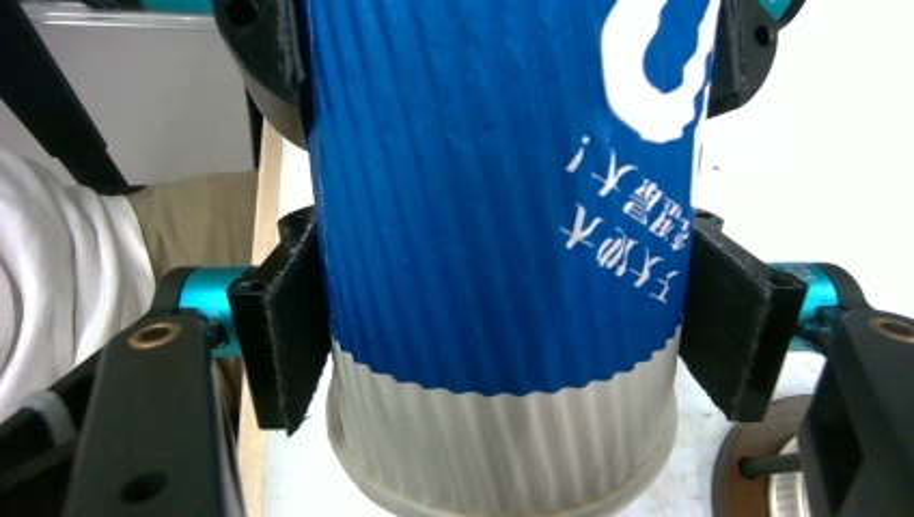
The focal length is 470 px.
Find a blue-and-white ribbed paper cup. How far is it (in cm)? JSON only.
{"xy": [509, 110], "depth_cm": 5.8}
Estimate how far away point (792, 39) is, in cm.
35.4
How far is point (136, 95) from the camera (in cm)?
112.8
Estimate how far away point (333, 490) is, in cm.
19.2
